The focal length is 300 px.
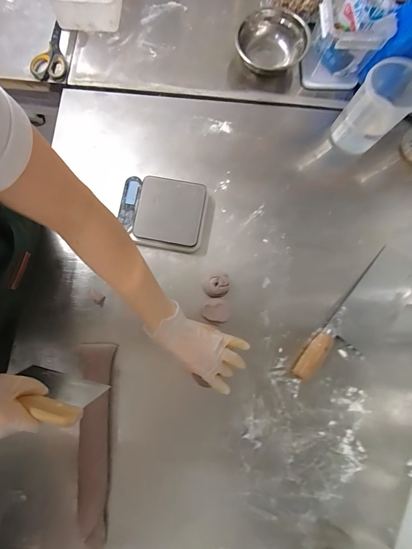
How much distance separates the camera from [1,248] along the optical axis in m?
0.408

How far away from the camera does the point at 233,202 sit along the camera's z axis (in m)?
0.617

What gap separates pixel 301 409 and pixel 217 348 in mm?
202

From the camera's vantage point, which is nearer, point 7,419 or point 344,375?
point 7,419

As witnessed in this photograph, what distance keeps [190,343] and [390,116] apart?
19.59 inches

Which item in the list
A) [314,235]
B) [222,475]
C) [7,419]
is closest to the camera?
[7,419]

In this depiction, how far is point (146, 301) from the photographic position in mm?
428

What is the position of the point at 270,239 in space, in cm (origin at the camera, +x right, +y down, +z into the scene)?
(11.8, -6.9, 60.9)

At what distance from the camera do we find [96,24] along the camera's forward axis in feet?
2.036

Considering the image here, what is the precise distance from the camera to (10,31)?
2.055ft

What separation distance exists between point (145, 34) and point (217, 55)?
176 mm

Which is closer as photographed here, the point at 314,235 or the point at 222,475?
the point at 222,475

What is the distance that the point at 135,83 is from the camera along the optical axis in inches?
24.85

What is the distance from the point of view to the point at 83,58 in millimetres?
627

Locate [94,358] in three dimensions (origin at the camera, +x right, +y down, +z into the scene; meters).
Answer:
(-0.208, 0.155, 0.533)

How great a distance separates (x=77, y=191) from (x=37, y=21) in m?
0.615

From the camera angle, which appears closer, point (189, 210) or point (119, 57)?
point (189, 210)

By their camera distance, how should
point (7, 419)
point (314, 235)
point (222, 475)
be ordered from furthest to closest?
1. point (314, 235)
2. point (222, 475)
3. point (7, 419)

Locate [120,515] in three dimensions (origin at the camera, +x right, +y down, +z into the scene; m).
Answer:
(-0.149, 0.409, 0.505)

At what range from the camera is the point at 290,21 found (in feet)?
2.104

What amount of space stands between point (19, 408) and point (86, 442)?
18.6cm

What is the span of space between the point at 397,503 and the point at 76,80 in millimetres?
999

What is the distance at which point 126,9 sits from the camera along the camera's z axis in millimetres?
675
